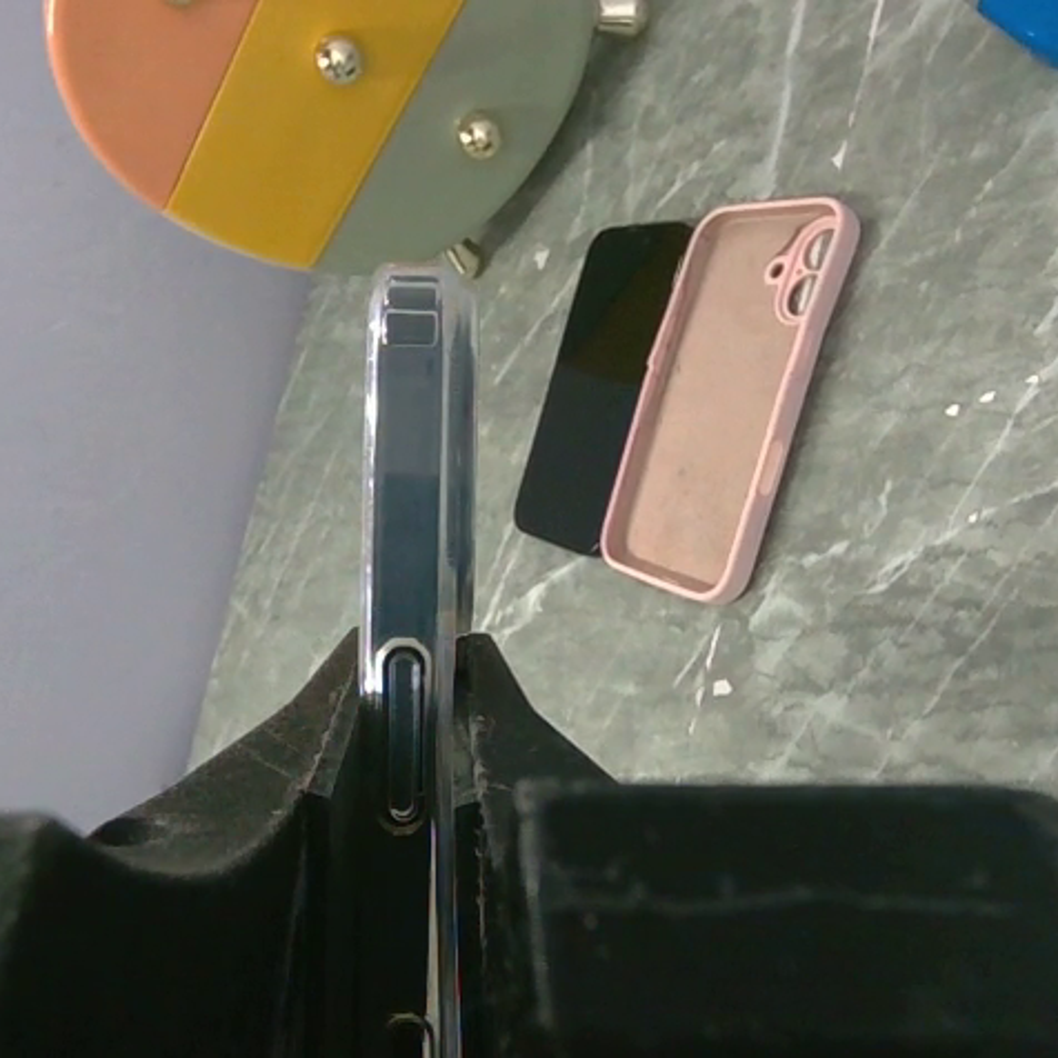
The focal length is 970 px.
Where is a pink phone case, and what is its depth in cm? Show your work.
Position in the image: (767, 254)
Endpoints: (662, 587), (785, 200)
Size in the image = sqrt((785 - 662)**2 + (587 - 200)**2) = 406 px
Actual size ~ 15.4 cm
Depth = focal length * actual size / size in the image = 970 * 15.4 / 406 = 36.8 cm
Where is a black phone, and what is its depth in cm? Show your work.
Position in the image: (630, 265)
Endpoints: (551, 543), (644, 225)
Size in the image = sqrt((644 - 551)**2 + (543 - 225)**2) = 331 px
Actual size ~ 14.7 cm
Depth = focal length * actual size / size in the image = 970 * 14.7 / 331 = 43.1 cm
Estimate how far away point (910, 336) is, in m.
0.314
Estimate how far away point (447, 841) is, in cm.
10.6
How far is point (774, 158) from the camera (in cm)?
38.2
